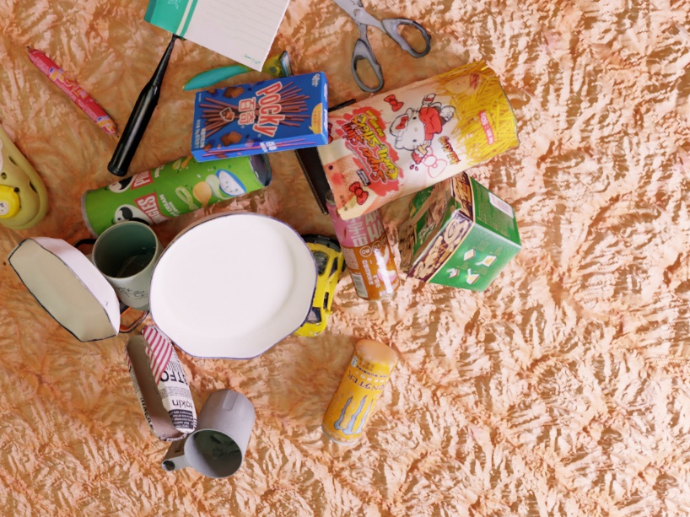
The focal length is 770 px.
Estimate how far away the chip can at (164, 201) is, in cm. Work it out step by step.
Edge pixels: (83, 219), (268, 157)
Physical span parallel to the image plane ≈ 24.3 cm
Span in the image = √((268 - 83)² + (219 - 157)²) = 195 px
Distance = focal length × physical span / span in the image = 770 × 24.3 / 195 = 96.0 cm
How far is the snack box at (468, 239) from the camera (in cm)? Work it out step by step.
Edge pixels: (400, 235), (519, 235)
Physical span parallel to the image plane ≈ 13.8 cm
Span in the image = 519 - 400 = 119 px
Distance = focal length × physical span / span in the image = 770 × 13.8 / 119 = 89.3 cm
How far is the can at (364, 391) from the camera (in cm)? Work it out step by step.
Edge pixels: (380, 342), (335, 442)
Physical span parallel to the image plane ≈ 14.8 cm
Span in the image = √((380 - 335)² + (442 - 342)²) = 110 px
Distance = focal length × physical span / span in the image = 770 × 14.8 / 110 = 103.6 cm
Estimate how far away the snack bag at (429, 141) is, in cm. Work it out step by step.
Edge pixels: (325, 173), (508, 101)
Physical span parallel to the image plane ≈ 21.9 cm
Span in the image = √((508 - 325)² + (173 - 101)²) = 197 px
Distance = focal length × physical span / span in the image = 770 × 21.9 / 197 = 85.6 cm
